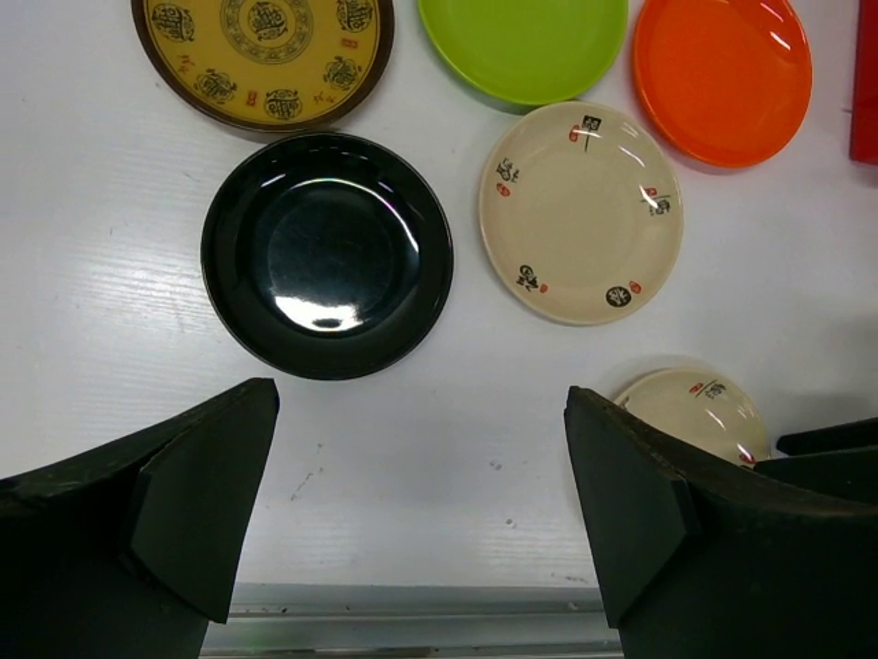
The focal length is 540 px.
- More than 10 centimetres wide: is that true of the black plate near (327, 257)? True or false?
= True.
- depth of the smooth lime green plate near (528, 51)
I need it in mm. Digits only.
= 367
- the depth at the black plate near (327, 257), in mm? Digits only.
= 337
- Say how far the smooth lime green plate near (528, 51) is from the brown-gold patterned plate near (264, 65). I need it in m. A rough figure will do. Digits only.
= 0.18
